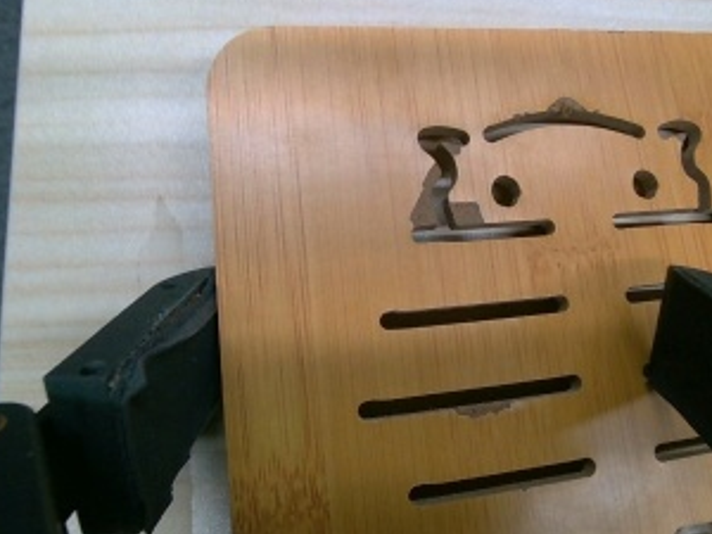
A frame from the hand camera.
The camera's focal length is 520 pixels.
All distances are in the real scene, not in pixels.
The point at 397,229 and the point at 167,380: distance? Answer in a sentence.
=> The point at 167,380 lies at a distance from the point at 397,229 of about 4.3 cm.
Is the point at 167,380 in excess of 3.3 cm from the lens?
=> Yep.
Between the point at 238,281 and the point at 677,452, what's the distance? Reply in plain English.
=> Straight-line distance, the point at 238,281 to the point at 677,452: 8.1 cm.
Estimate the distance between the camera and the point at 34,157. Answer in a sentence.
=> Measured from the camera, the point at 34,157 is 11.2 cm away.
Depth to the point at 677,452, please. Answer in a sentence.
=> The estimated depth of the point at 677,452 from the camera is 8.6 cm.
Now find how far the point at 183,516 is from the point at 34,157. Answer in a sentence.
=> The straight-line distance between the point at 34,157 and the point at 183,516 is 7.8 cm.
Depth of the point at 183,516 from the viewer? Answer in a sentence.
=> In this image, the depth of the point at 183,516 is roughly 9.9 cm.
